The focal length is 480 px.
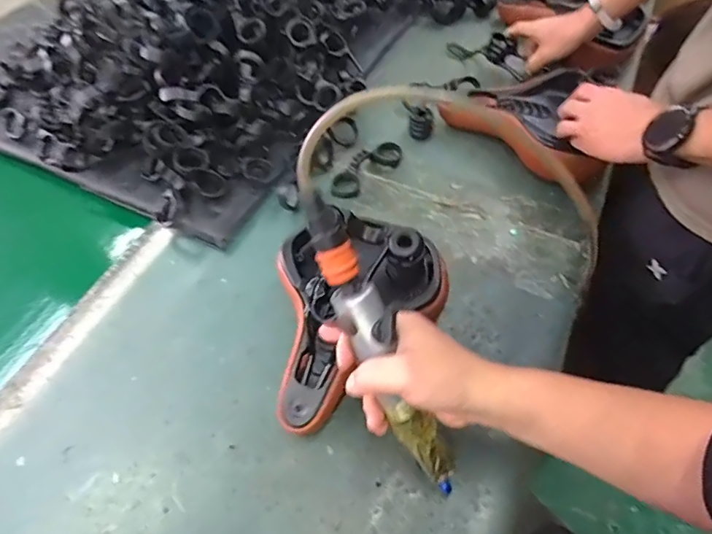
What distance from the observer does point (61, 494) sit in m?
0.459

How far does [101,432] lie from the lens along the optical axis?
491 mm

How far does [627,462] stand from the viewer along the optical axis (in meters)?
0.360

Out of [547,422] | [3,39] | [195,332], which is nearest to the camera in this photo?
[547,422]

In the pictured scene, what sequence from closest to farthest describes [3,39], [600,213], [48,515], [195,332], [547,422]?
[547,422] → [48,515] → [195,332] → [600,213] → [3,39]

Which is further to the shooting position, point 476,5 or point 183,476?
point 476,5

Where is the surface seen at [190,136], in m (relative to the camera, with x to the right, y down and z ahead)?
(-0.225, -0.177, 0.650)

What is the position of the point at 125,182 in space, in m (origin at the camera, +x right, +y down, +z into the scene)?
(-0.322, -0.118, 0.670)

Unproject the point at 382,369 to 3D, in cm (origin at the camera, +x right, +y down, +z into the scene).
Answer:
(2.0, 7.9, 36.9)

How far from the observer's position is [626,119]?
53.9cm

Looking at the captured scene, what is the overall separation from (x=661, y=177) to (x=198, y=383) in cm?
58.0

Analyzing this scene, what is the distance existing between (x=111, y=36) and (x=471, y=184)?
21.15 inches

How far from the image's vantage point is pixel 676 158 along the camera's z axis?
469 mm

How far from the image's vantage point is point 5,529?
44.3 cm

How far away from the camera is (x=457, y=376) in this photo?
14.52 inches

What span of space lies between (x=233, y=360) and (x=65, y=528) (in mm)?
212

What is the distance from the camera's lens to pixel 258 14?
70.2 cm

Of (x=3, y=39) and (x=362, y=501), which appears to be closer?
(x=362, y=501)

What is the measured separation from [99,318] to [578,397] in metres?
0.512

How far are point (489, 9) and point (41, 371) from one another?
37.65 inches

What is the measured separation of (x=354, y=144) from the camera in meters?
0.737

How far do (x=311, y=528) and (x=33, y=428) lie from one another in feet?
1.006

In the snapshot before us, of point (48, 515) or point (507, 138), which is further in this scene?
point (507, 138)
